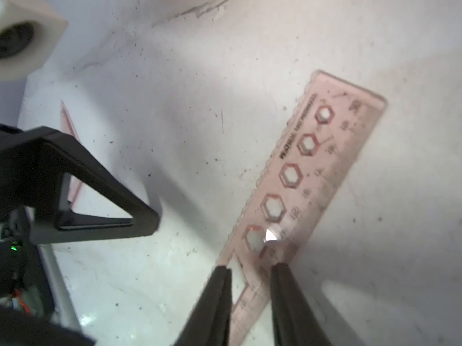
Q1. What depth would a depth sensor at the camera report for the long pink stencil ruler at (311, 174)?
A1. Its depth is about 3.8 inches.

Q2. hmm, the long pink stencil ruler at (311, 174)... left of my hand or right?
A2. My answer: right.

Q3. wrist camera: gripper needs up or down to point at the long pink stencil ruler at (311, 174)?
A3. The answer is up.

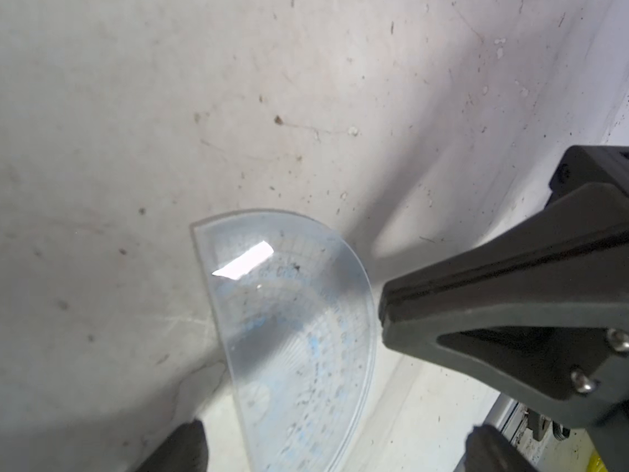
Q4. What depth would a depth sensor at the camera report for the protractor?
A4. Its depth is about 4.6 inches.

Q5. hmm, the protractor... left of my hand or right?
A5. My answer: left.

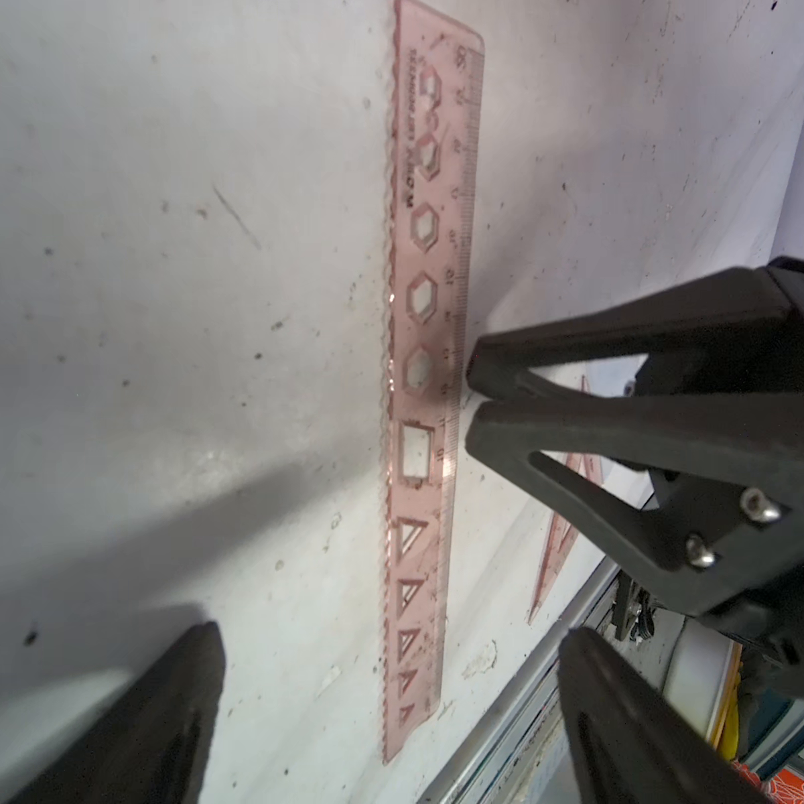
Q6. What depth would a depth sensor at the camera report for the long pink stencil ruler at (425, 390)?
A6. Its depth is about 5.1 inches.

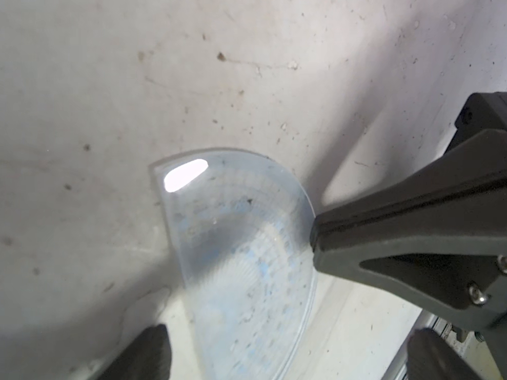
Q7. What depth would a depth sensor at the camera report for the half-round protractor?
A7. Its depth is about 4.6 inches.

